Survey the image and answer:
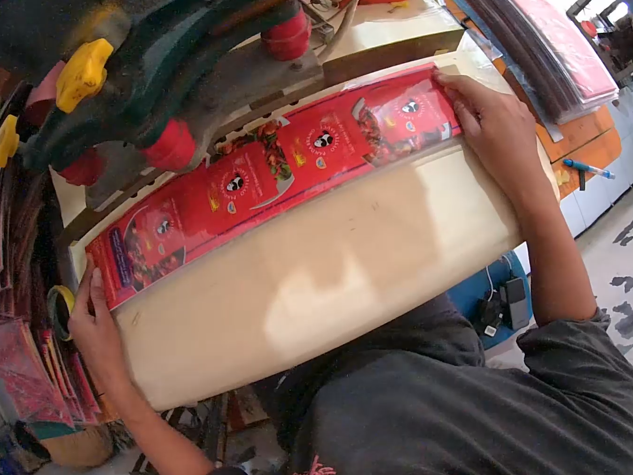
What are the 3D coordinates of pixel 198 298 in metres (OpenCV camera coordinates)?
(-0.138, 0.069, 0.309)

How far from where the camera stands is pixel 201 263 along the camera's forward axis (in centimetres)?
30.8

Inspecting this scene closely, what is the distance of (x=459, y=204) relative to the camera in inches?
11.21

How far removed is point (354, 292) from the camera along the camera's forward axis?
29.8 cm

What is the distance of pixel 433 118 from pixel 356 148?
96 mm

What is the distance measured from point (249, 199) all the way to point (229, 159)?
55 millimetres

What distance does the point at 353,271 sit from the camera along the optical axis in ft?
0.975

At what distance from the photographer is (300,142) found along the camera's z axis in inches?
11.80

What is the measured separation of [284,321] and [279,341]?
0.082 ft

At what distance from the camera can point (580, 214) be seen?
1.016 meters

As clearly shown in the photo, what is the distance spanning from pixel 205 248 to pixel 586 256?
1253 mm

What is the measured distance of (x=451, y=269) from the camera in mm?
292

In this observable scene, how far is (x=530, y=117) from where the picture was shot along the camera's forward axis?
0.231 m

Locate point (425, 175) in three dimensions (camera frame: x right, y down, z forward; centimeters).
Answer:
(11.5, -6.7, 28.7)

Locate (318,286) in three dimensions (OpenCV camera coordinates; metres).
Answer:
(0.002, 0.051, 0.300)

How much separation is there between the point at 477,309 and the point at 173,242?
628 mm

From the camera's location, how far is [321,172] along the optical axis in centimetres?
29.4
